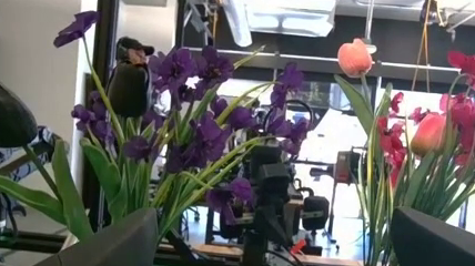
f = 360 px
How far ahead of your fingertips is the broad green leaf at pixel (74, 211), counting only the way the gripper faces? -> roughly 17.3 cm
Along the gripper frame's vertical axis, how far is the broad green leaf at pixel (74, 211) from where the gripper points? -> down 8.7 cm
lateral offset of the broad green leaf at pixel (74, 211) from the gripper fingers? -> left 15.7 cm
